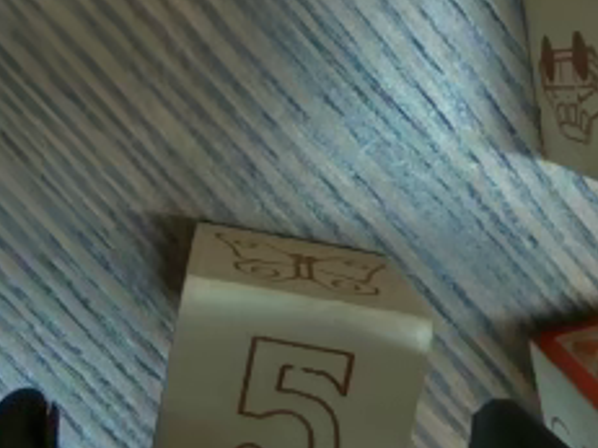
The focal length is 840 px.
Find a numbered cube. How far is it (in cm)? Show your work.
Position in the image: (301, 345)
Endpoints: (168, 362), (415, 407)
Apparent size = sqrt((415 - 168)^2 + (407 - 362)^2) = 251 px
Physical size ≈ 3.0 cm
Distance from the camera = focal length * physical size / apparent size = 840 * 3.0 / 251 = 10.0 cm
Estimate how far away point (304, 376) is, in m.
0.098
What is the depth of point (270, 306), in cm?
9.7
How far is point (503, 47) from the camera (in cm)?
12.6
